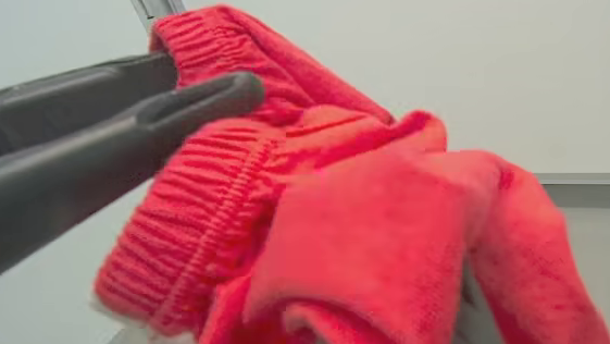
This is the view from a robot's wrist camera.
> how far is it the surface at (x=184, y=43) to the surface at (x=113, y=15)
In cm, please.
66.1 cm
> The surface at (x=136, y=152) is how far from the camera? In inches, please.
5.4 in
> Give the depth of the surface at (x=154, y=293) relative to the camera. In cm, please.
11.3 cm
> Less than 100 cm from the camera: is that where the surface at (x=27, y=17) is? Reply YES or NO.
YES
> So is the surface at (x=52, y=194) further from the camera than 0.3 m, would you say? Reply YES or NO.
NO
